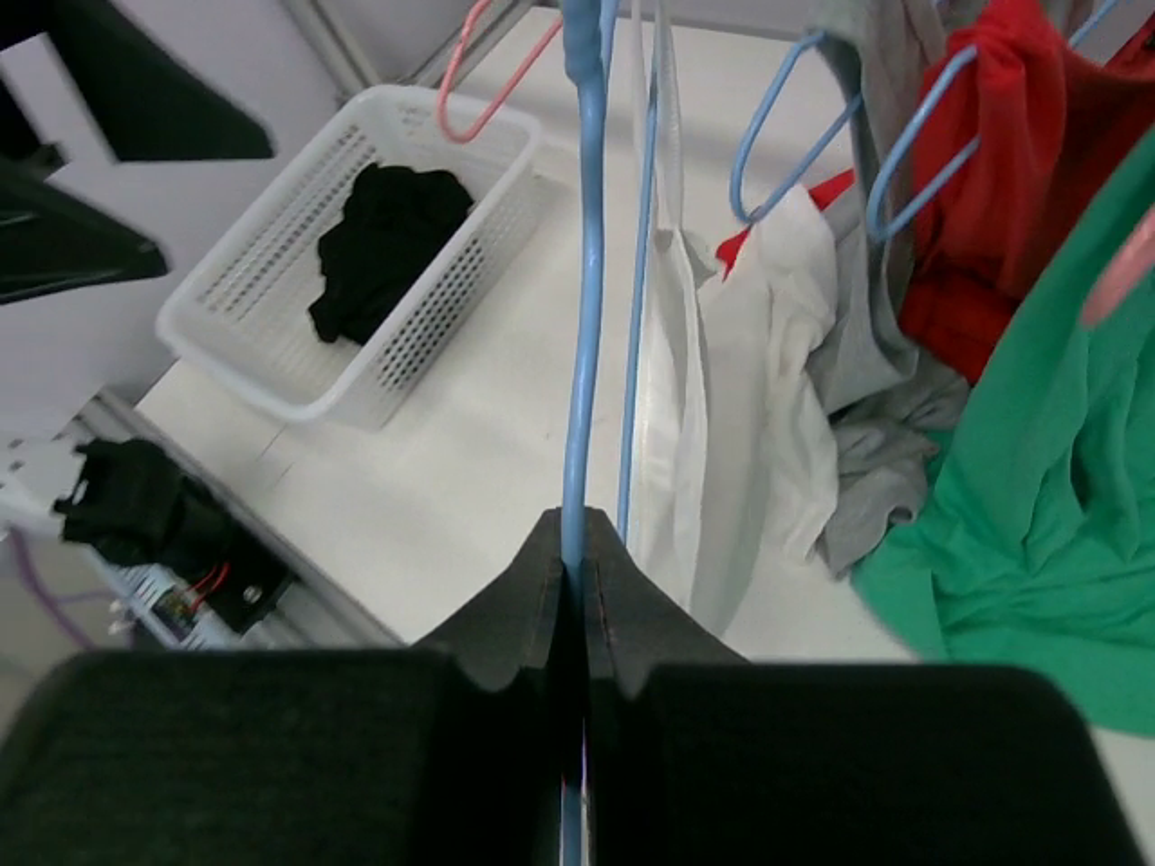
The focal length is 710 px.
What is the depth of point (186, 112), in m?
0.282
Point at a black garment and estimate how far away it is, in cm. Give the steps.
Location: (403, 211)
Endpoints: (314, 319), (432, 171)
Apparent size = sqrt((432 - 314)^2 + (319 - 171)^2) = 189 px
True size: about 19.3 cm
Depth = focal length * true size / apparent size = 710 * 19.3 / 189 = 72.5 cm
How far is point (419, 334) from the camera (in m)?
0.621
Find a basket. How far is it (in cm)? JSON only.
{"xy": [235, 320], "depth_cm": 71.7}
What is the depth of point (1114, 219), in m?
0.223
